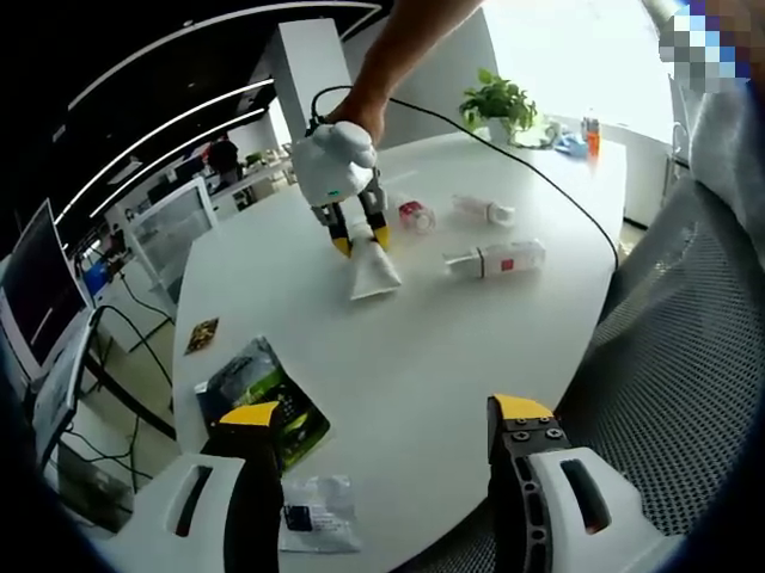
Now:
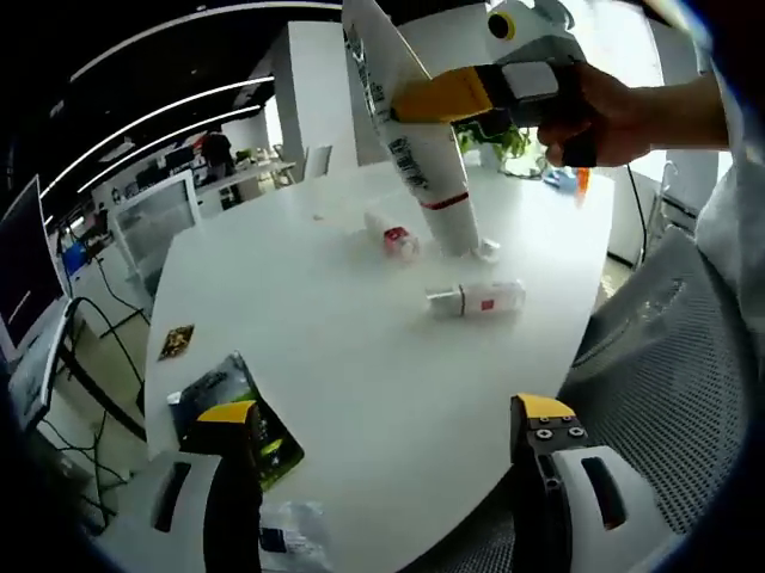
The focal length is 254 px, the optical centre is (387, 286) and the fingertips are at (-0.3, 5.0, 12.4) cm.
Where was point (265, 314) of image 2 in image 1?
[288, 298]
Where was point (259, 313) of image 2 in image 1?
[282, 297]
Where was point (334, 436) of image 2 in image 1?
[360, 405]
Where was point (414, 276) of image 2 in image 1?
[431, 245]
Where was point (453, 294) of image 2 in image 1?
[472, 257]
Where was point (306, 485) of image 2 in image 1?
[333, 457]
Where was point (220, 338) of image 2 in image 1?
[244, 326]
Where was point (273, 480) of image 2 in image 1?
[299, 455]
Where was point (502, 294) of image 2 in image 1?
[521, 254]
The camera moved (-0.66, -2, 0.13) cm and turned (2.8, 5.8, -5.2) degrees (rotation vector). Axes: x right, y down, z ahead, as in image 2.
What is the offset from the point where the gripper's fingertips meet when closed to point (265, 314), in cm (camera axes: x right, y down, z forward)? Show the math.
In image 1: (288, 298)
Lens distortion: too large to triangulate
Estimated depth ≈ 31.1 cm
Right of the camera ≈ -16.3 cm
Down from the camera ≈ 3.8 cm
From the fingertips = (right, down, depth) - fingertips = (-16.3, 3.8, 31.1) - (-0.3, 5.0, 12.4) = (-16.0, -1.2, 18.7) cm
If I closed now, would that point be between the fingertips? no
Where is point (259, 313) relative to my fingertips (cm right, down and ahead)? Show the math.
In image 1: (282, 297)
Lens distortion: too large to triangulate
Estimated depth ≈ 31.4 cm
Right of the camera ≈ -17.4 cm
Down from the camera ≈ 3.7 cm
From the fingertips = (right, down, depth) - fingertips = (-17.4, 3.7, 31.4) - (-0.3, 5.0, 12.4) = (-17.1, -1.3, 19.0) cm
If I closed now, would that point be between the fingertips? no
